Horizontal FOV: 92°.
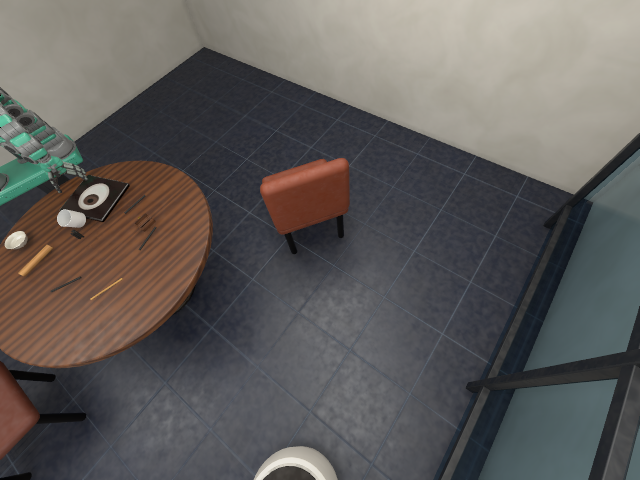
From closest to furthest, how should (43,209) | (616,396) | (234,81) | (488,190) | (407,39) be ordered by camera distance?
(616,396), (43,209), (407,39), (488,190), (234,81)

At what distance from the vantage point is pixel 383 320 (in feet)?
7.040

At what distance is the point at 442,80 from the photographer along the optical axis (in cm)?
242.6

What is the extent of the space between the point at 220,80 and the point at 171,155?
120.6 centimetres

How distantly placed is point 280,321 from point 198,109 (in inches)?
102.70

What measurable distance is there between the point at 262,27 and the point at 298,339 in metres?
3.084

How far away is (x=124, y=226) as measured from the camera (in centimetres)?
183.9

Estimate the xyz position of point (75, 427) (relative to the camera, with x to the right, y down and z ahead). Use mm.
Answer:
(-1597, 1225, 2000)

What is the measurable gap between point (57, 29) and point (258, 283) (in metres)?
3.011

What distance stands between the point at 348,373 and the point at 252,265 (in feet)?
3.542

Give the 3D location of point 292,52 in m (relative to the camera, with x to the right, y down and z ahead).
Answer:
(-0.284, -1.934, 3.159)

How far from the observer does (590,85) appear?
1887 mm

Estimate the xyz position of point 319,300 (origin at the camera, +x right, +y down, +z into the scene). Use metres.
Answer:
(-0.004, 0.446, 2.256)

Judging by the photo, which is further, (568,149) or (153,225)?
(568,149)

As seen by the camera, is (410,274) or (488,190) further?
(488,190)

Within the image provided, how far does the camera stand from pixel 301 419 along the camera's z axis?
1.906 metres

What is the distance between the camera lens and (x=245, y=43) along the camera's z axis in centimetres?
348.6

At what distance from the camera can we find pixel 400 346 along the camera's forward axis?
2055 millimetres

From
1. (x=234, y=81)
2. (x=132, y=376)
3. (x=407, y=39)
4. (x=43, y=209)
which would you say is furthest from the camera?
(x=234, y=81)

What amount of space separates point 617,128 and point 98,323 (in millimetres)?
3276

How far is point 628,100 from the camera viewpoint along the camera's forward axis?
1.832 m

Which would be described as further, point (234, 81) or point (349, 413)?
point (234, 81)

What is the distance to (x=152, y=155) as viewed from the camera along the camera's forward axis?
3.139m
